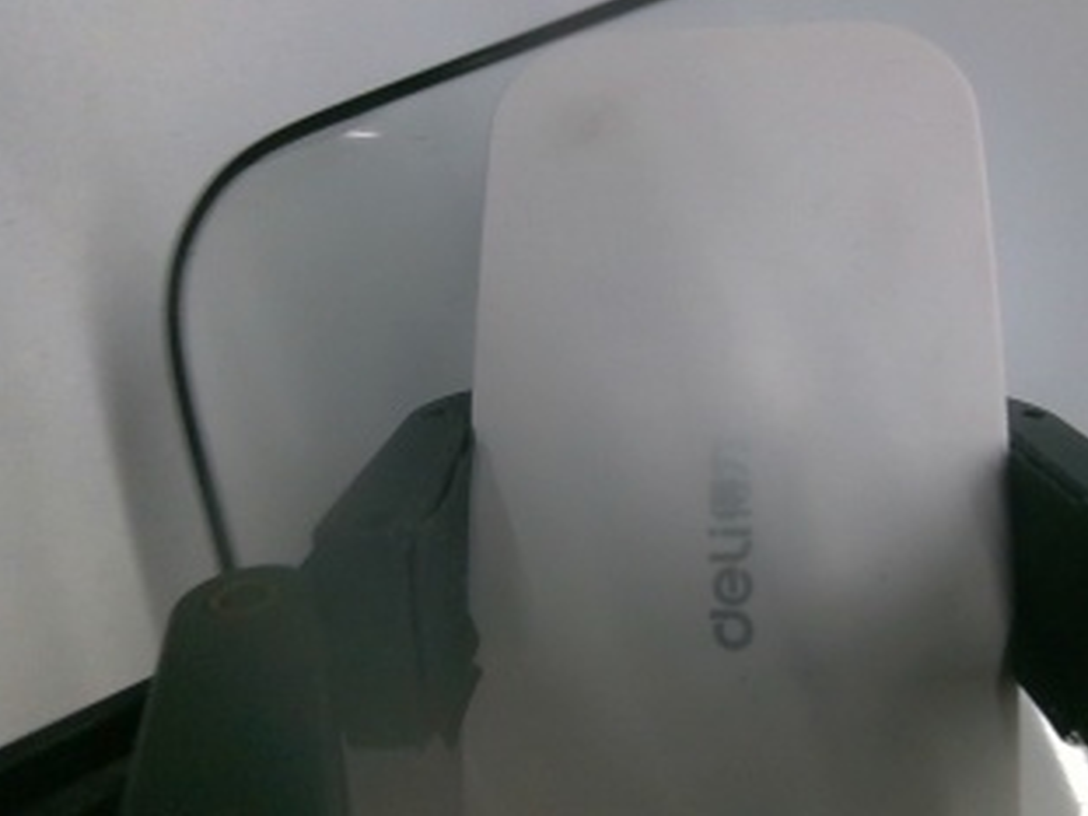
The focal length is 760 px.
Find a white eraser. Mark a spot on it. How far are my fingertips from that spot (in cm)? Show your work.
Where the fingertips would meet: at (713, 439), depth ≈ 11.2 cm
White eraser: at (739, 527), depth ≈ 8.0 cm
Ahead = object depth - fingertip depth = 8.0 - 11.2 = -3.2 cm
Right of the fingertips ≈ 0.0 cm
Down from the fingertips ≈ 0.7 cm
Total distance = √(ahead² + right² + down²) = √((-3.2)² + 0.0² + 0.7²) = 3.3 cm
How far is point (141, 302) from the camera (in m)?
0.149
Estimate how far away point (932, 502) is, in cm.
8.0
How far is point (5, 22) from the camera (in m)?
0.150
